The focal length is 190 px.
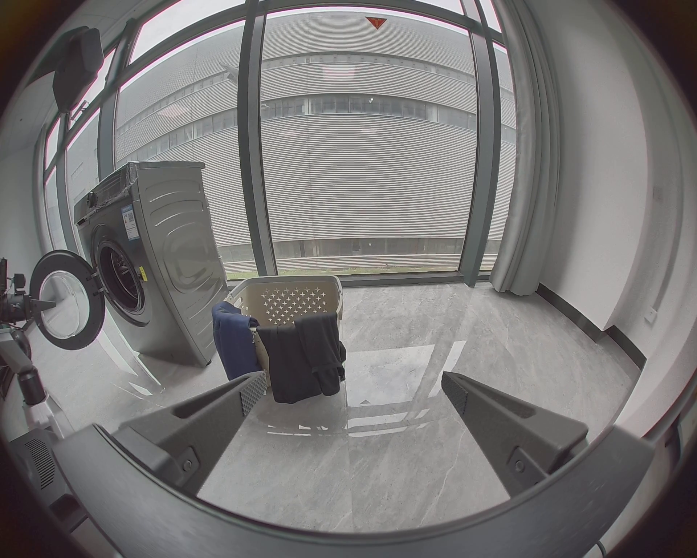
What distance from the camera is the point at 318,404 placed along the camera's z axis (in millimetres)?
588

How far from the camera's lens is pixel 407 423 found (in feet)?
1.690

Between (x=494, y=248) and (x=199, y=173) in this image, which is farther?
(x=494, y=248)

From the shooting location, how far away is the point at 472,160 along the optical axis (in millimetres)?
1053

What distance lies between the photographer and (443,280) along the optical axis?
1391 millimetres

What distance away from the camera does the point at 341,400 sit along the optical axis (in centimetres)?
60.3

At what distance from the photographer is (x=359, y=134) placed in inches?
37.96

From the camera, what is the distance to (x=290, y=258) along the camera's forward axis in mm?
1316

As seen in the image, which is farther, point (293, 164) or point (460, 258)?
point (460, 258)

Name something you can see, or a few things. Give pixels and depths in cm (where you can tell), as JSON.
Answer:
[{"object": "beige laundry basket", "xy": [286, 297], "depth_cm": 73.1}, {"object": "black garment", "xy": [301, 352], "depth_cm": 48.6}, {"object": "blue garment", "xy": [233, 344], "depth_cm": 45.5}, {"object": "grey washing machine", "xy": [155, 246]}]

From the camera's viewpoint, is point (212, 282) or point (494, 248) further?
point (494, 248)

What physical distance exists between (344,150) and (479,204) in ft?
3.231

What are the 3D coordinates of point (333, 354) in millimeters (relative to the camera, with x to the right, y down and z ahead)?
(-42, 199, 473)

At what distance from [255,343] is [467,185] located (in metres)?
1.553

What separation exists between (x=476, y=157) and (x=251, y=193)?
1.510 meters

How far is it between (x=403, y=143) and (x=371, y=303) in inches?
40.58

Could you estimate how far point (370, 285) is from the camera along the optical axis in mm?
1359

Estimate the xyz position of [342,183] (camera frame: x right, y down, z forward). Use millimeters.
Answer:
(-39, -592, 1102)
